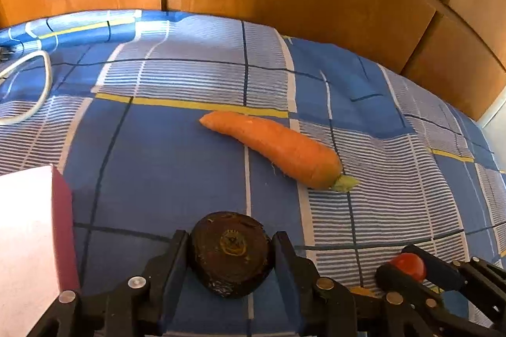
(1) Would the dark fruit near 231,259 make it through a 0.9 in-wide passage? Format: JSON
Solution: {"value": false}
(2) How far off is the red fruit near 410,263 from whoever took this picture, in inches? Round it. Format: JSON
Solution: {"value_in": 5}
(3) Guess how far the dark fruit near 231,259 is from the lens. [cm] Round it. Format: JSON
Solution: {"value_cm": 10}
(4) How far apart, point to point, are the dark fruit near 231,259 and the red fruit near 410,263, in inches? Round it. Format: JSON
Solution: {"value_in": 5}
